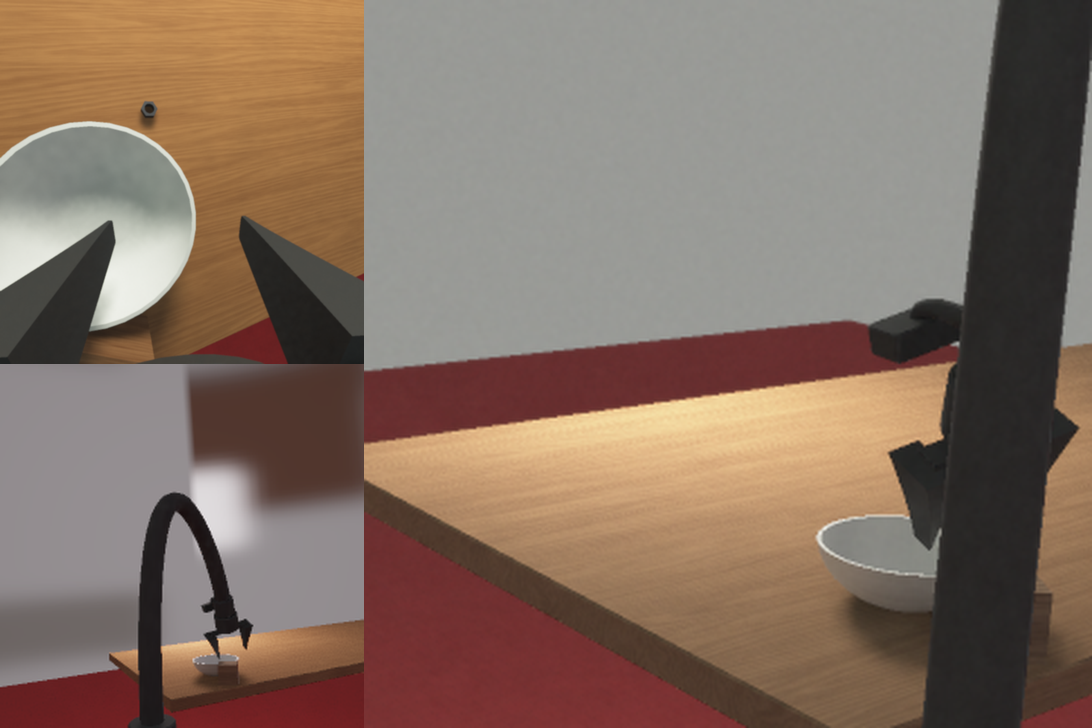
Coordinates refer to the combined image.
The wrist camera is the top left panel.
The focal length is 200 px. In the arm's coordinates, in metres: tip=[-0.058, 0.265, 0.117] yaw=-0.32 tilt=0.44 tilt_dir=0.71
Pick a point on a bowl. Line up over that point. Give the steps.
Bowl: pixel (88, 192)
Where the gripper would land: (166, 219)
Offset right in the image ~ -0.063 m
Offset up in the image ~ 0.024 m
Image right, in the arm's axes = (cos(yaw), sin(yaw)) = (cos(-0.32), sin(-0.32)) = (0.949, -0.315)
Image up, in the arm's axes = (-sin(yaw), cos(yaw)) = (0.315, 0.949)
Move = offset right * image right + offset up * image up = -0.063 * (0.949, -0.315) + 0.024 * (0.315, 0.949) = (-0.052, 0.043) m
New position = tip + move = (-0.058, 0.265) + (-0.052, 0.043) = (-0.110, 0.308) m
Length of the move = sqrt((-0.052)**2 + 0.043**2) = 0.067 m
Lined up before moving (within 0.02 m)? 0.067 >= 0.02, so no
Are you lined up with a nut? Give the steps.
Nut: pixel (149, 104)
Where the gripper would land: (166, 219)
Offset right in the image ~ -0.011 m
Offset up in the image ~ 0.102 m
Image right, in the arm's axes = (cos(yaw), sin(yaw)) = (cos(-0.32), sin(-0.32)) = (0.949, -0.315)
Image up, in the arm's axes = (-sin(yaw), cos(yaw)) = (0.315, 0.949)
Move = offset right * image right + offset up * image up = -0.011 * (0.949, -0.315) + 0.102 * (0.315, 0.949) = (0.022, 0.100) m
New position = tip + move = (-0.058, 0.265) + (0.022, 0.100) = (-0.036, 0.365) m
Length of the move = sqrt(0.022**2 + 0.100**2) = 0.102 m
Lined up (within 0.02 m)? 0.102 >= 0.02, so no
